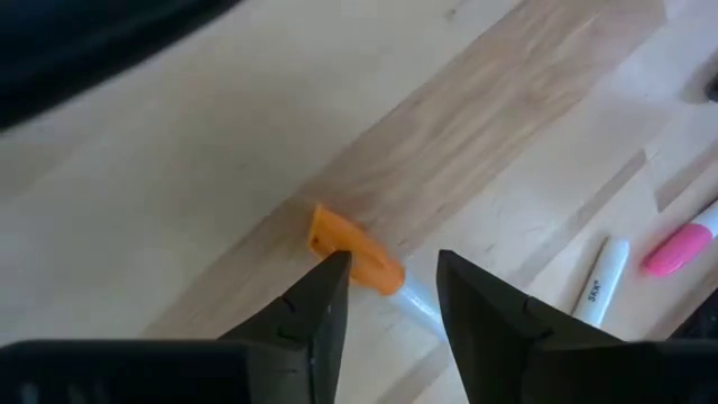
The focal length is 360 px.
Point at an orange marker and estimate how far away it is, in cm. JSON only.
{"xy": [379, 274], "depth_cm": 11.9}
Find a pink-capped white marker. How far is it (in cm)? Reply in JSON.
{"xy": [697, 233], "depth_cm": 18.3}
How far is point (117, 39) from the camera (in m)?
0.080
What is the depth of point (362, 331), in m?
0.133
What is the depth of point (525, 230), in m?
0.148
